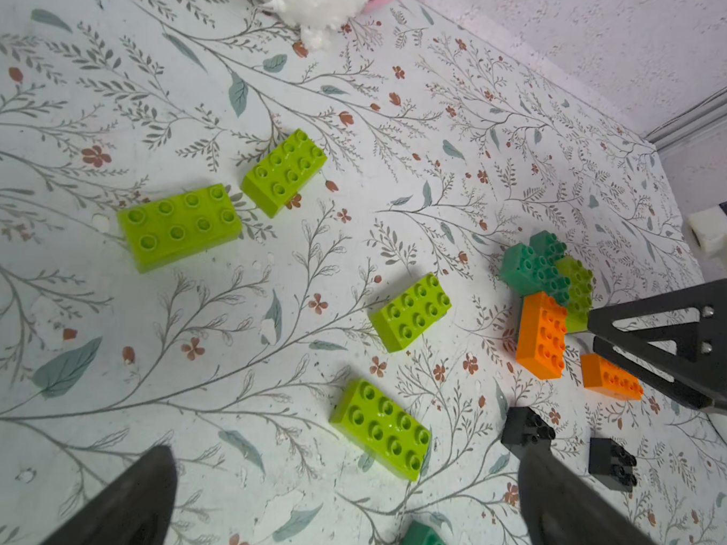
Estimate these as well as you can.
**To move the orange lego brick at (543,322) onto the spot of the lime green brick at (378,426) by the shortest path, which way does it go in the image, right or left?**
left

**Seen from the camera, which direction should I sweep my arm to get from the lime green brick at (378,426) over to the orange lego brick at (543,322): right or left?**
right

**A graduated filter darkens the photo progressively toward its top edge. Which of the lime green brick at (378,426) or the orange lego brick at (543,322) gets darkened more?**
the orange lego brick

